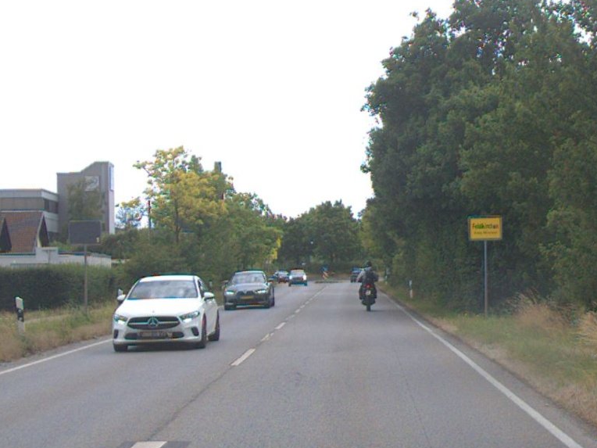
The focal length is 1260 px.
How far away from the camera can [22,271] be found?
58.2 m

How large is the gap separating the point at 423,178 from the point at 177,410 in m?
27.3

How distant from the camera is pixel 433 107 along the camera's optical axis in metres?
42.2

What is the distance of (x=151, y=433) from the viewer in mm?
11558

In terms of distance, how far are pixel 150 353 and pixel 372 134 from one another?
24.2 m

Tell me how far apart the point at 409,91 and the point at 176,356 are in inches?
885

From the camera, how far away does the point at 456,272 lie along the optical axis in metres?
42.8

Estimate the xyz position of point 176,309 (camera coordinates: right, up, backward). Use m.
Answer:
(-2.40, -1.61, -25.18)

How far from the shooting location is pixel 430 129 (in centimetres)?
4100

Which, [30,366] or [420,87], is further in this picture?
[420,87]

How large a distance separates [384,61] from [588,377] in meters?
31.2

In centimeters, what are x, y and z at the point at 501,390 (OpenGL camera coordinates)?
(253, -197, -1558)

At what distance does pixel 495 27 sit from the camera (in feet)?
143

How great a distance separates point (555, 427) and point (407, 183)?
30.0 m

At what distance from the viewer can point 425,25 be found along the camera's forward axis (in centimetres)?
4559

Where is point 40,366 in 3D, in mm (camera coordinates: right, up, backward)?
(-4279, -2258, -21190)

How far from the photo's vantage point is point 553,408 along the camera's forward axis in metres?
13.5

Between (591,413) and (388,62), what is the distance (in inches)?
1294

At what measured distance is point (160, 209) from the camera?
68699 mm
